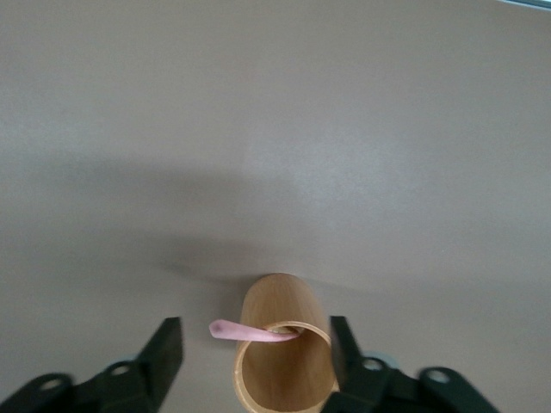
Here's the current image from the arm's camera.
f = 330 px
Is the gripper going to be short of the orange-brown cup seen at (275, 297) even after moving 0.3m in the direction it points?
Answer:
No.
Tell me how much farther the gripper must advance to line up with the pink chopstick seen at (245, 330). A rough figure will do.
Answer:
It's 2in.
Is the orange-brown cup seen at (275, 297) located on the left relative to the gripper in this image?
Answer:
No.
